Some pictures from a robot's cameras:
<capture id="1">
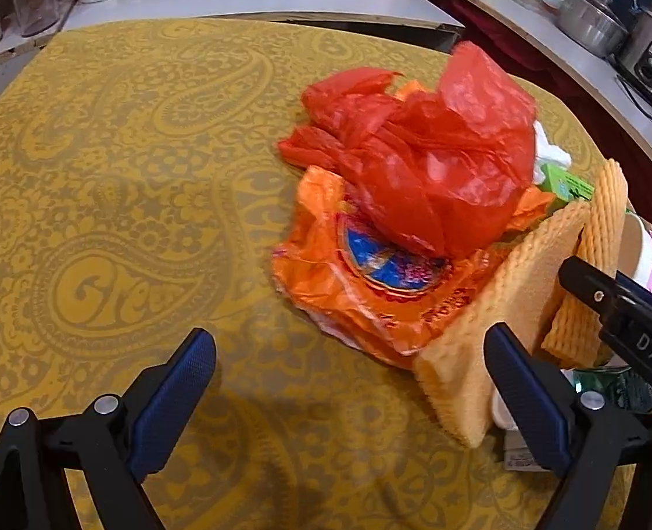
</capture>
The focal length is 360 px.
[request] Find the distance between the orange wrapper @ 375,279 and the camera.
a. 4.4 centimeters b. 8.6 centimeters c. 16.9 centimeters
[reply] c. 16.9 centimeters
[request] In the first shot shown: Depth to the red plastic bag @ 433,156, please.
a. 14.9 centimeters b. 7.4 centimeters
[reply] a. 14.9 centimeters
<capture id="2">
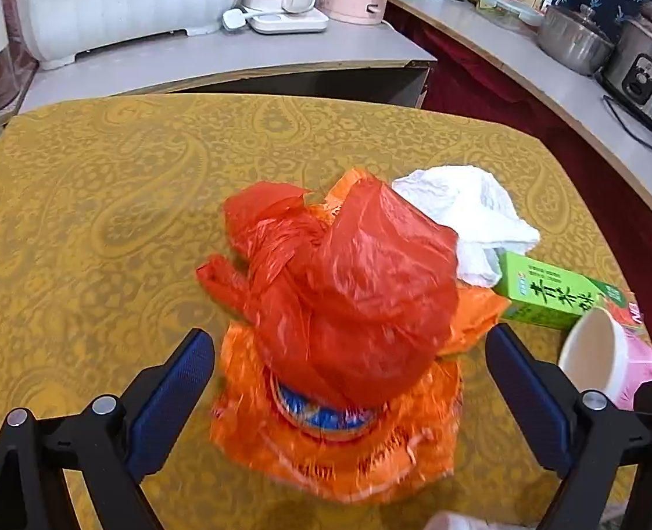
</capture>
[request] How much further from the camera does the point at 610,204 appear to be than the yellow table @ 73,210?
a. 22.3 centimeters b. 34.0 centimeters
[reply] a. 22.3 centimeters
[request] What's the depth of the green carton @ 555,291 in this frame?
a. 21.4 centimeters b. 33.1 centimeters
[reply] a. 21.4 centimeters
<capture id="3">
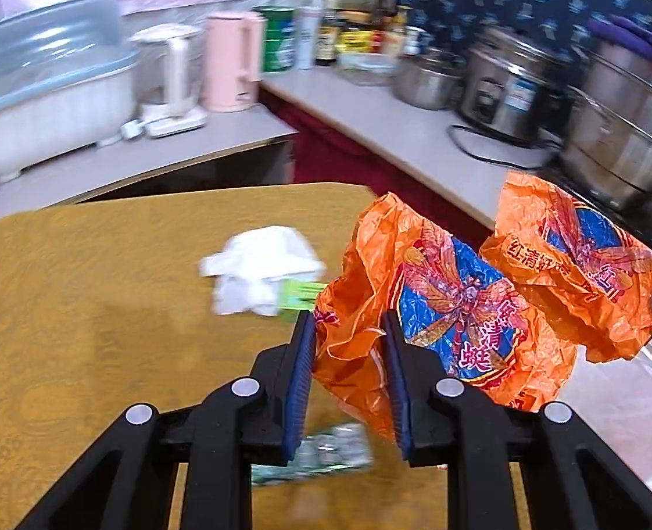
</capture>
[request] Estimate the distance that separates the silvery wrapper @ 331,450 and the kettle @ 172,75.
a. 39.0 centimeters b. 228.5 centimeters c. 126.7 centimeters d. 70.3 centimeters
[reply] d. 70.3 centimeters
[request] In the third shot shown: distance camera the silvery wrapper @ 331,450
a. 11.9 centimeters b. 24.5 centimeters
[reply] b. 24.5 centimeters
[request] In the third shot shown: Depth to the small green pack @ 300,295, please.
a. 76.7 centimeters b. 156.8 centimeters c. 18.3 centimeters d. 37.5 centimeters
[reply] d. 37.5 centimeters
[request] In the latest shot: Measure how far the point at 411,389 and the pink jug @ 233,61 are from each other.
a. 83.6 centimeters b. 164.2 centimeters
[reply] a. 83.6 centimeters
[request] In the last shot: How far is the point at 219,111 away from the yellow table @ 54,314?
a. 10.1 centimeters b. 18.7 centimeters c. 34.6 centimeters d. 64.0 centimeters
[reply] d. 64.0 centimeters
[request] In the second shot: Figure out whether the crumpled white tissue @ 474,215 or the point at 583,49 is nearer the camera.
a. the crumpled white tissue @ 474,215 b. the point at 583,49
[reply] a. the crumpled white tissue @ 474,215
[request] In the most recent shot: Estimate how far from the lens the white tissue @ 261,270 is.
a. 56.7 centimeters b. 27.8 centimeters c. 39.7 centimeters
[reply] c. 39.7 centimeters
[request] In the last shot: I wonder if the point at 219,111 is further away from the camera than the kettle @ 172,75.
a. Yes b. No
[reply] a. Yes
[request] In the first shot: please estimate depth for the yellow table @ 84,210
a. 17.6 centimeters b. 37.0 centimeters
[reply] a. 17.6 centimeters
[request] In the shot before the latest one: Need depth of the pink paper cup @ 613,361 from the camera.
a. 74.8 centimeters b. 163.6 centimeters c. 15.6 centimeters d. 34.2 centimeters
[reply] c. 15.6 centimeters
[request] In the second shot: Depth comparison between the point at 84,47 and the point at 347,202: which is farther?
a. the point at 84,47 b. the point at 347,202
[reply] a. the point at 84,47
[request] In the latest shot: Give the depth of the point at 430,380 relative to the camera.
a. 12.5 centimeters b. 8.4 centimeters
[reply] b. 8.4 centimeters
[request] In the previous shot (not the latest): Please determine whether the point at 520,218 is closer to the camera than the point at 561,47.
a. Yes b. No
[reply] a. Yes
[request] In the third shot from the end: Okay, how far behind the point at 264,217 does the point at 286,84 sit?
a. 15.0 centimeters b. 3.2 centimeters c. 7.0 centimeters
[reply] c. 7.0 centimeters
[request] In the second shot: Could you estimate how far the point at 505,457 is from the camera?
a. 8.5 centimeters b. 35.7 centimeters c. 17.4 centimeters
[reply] c. 17.4 centimeters
